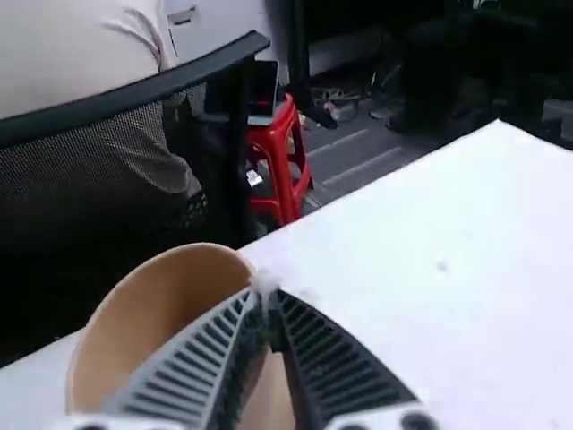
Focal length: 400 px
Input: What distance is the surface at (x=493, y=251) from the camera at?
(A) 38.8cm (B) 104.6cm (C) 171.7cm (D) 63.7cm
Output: A
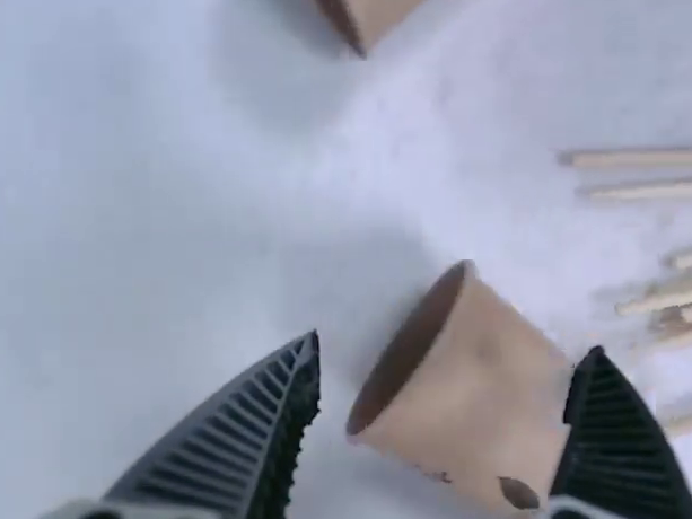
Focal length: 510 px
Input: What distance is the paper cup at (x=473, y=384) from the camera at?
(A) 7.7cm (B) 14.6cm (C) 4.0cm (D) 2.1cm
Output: B
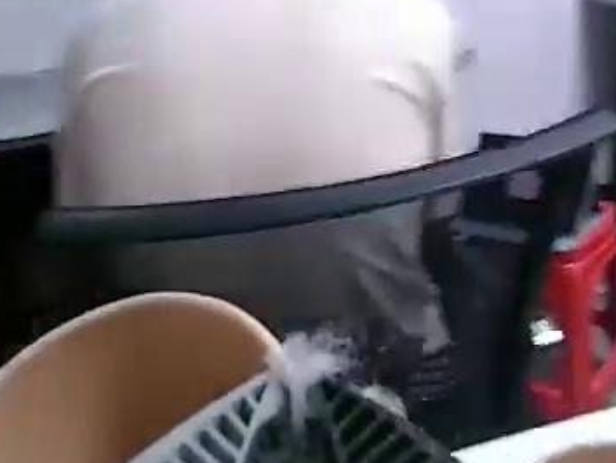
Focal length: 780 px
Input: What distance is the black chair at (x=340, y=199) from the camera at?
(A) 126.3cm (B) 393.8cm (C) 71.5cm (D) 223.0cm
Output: C
